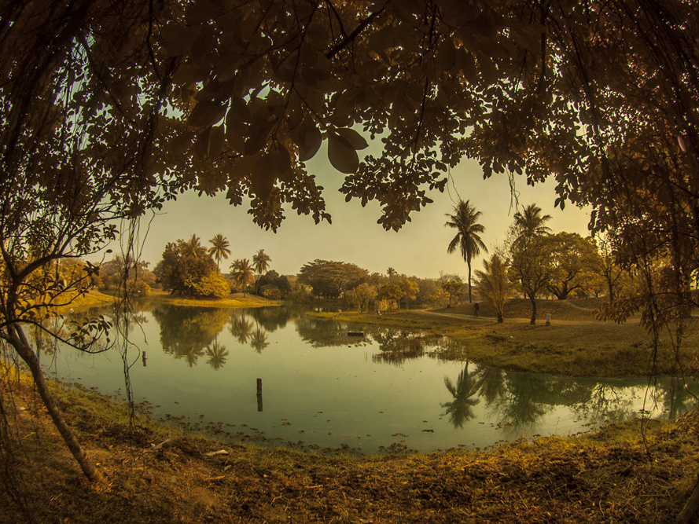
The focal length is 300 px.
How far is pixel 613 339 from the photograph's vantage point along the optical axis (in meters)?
9.12

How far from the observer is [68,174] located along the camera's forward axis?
1292mm

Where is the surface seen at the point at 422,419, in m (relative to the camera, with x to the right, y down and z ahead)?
(1.50, 3.17, 5.94)

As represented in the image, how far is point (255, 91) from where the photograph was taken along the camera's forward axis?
0.61 metres

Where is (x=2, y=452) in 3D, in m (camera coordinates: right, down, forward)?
(-1.14, 0.63, 1.06)

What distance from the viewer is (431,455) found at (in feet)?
13.3

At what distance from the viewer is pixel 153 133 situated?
115cm

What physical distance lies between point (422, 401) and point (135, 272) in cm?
700

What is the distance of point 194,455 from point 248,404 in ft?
10.9

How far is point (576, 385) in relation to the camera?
722cm

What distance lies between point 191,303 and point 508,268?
103ft

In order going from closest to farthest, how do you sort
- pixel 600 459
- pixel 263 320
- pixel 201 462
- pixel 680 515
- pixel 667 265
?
pixel 680 515 → pixel 667 265 → pixel 600 459 → pixel 201 462 → pixel 263 320

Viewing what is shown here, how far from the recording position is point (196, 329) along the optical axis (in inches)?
693

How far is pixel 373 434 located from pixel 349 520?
124 inches

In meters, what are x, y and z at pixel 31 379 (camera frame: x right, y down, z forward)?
(-4.52, 1.67, 4.56)

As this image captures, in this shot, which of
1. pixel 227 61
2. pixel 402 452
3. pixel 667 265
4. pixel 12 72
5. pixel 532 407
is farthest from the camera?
pixel 532 407

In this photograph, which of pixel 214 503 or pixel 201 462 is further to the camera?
pixel 201 462

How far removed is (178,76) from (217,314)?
1150 inches

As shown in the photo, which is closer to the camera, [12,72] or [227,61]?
[227,61]

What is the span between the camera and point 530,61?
1.32 meters

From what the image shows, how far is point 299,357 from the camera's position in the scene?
1176 cm

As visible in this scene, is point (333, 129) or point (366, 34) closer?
point (333, 129)

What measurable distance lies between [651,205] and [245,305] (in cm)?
3963
